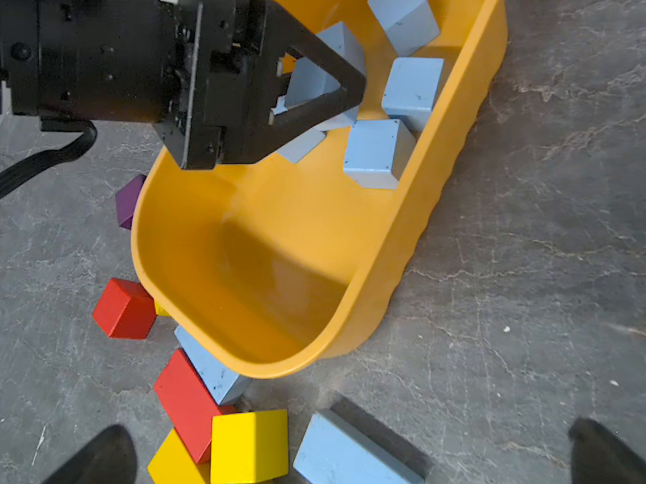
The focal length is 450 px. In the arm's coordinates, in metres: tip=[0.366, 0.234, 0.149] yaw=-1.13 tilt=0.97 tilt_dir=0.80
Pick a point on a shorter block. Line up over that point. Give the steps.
Shorter block: at (344, 464)
Where the gripper would land: (488, 423)
Gap right in the image ≈ -0.067 m
Gap up in the image ≈ -0.018 m
Image right, in the arm's axes = (cos(yaw), sin(yaw)) = (cos(-1.13), sin(-1.13)) = (0.427, -0.904)
Image up, in the arm's axes = (-sin(yaw), cos(yaw)) = (0.904, 0.427)
Move = gap right × image right + gap up × image up = -0.067 × (0.427, -0.904) + (-0.018) × (0.904, 0.427) = (-0.045, 0.053) m
Target = tip + move = (0.366, 0.234) + (-0.045, 0.053) = (0.321, 0.287) m
Length of the move = √((-0.045)² + 0.053²) = 0.070 m
Lined up already (within 0.02 m)? 0.070 ≥ 0.02, so no
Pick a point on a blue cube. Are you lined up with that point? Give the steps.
Blue cube: at (411, 91)
Where the gripper would land: (488, 423)
Gap right in the image ≈ -0.016 m
Gap up in the image ≈ 0.152 m
Image right, in the arm's axes = (cos(yaw), sin(yaw)) = (cos(-1.13), sin(-1.13)) = (0.427, -0.904)
Image up, in the arm's axes = (-sin(yaw), cos(yaw)) = (0.904, 0.427)
Move = gap right × image right + gap up × image up = -0.016 × (0.427, -0.904) + 0.152 × (0.904, 0.427) = (0.131, 0.079) m
Target = tip + move = (0.366, 0.234) + (0.131, 0.079) = (0.497, 0.313) m
Length of the move = √(0.131² + 0.079²) = 0.153 m
Lined up (within 0.02 m)? 0.153 ≥ 0.02, so no
